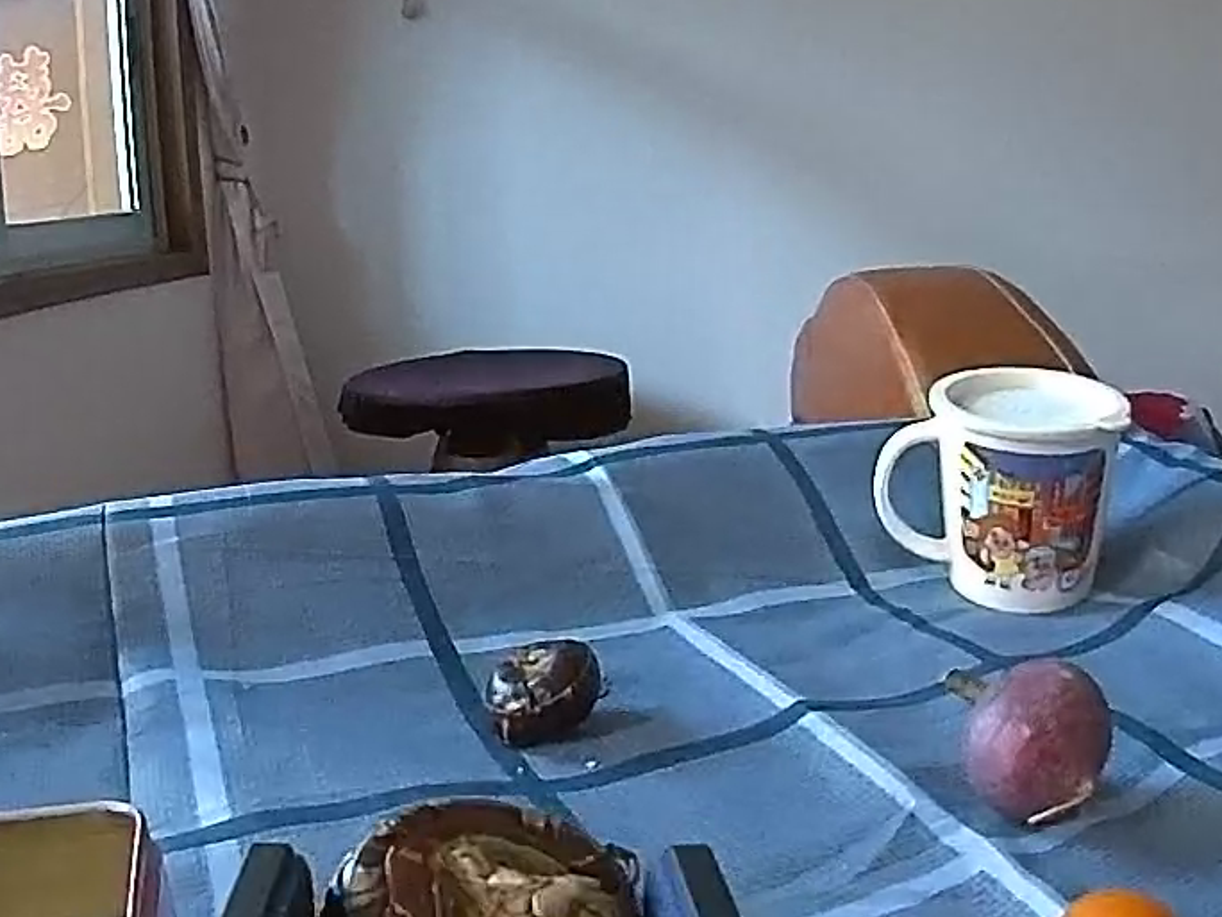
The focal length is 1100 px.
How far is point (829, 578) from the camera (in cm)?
50.7
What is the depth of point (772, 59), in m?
2.28
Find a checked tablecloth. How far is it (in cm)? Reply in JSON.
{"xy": [29, 680], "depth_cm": 42.0}
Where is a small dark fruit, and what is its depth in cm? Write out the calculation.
Pixel: (542, 694)
Endpoints: (484, 703), (604, 682)
Size in the image = √((604 − 484)² + (703 − 682)²) = 122 px
Physical size ≈ 4.3 cm
Depth = focal length × physical size ÷ size in the image = 1100 × 4.3 ÷ 122 = 38.8 cm
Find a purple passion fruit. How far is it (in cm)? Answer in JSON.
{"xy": [1038, 740], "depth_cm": 29.2}
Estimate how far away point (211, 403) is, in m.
2.50
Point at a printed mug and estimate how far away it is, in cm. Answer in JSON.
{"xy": [1015, 487], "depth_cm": 44.4}
